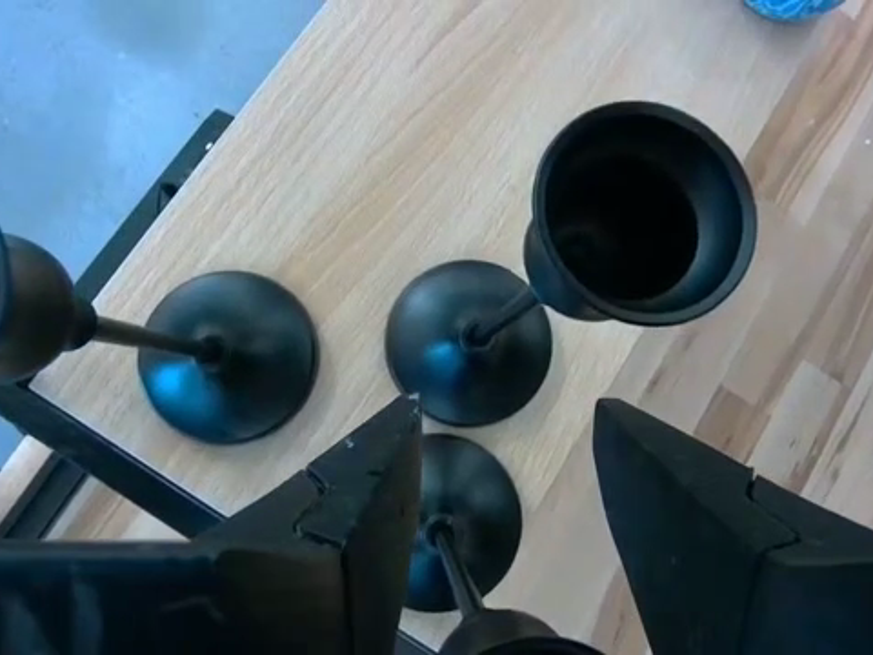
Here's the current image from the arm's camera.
Query: Is the black candle stick holder at (10, 302) closer to the image's right edge than to its left edge?
Result: no
Query: To tow the black candle stick holder at (10, 302) toward the nearer side edge of the picture, do you pull it right?
Result: no
